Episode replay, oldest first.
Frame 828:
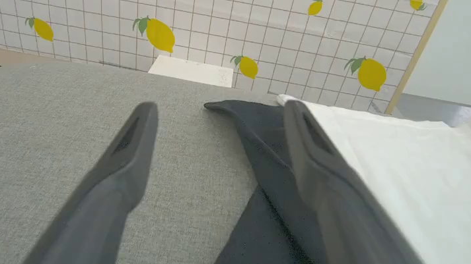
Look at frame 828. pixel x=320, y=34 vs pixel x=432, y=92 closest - Pixel x=320, y=34.
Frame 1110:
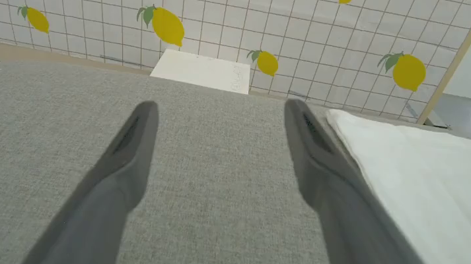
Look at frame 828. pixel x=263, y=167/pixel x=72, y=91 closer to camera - Pixel x=263, y=167.
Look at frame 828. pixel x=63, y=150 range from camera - 11 in.
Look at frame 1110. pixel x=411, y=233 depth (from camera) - 8 in.
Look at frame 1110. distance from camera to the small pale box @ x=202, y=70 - 30 in.
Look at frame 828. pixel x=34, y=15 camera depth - 34 in.
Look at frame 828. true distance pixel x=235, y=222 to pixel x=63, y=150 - 6 in.
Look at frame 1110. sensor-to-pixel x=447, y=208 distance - 9 in.
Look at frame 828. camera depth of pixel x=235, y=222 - 10 in.
